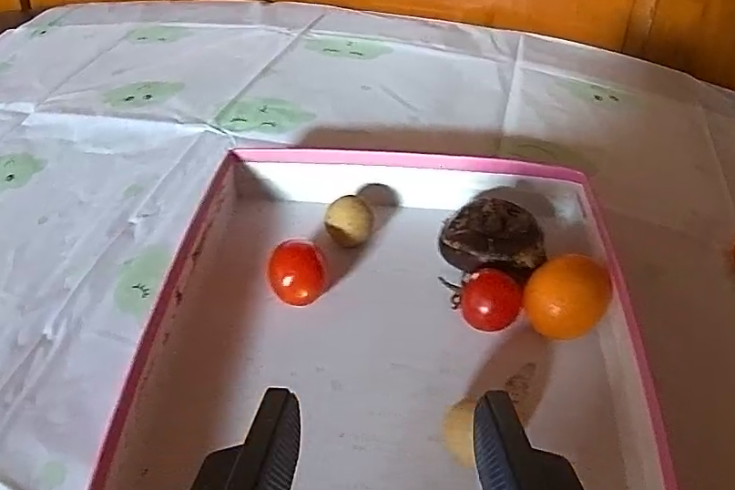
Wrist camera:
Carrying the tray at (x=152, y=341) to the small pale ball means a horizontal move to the right in the frame.
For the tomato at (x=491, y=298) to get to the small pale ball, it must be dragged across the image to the left.
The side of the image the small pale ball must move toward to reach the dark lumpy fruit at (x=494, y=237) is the right.
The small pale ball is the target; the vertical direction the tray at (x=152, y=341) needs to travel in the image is up.
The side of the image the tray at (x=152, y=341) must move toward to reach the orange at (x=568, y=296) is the right.
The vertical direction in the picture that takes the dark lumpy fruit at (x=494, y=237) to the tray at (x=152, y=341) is down.
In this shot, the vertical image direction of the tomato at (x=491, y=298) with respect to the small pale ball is down.
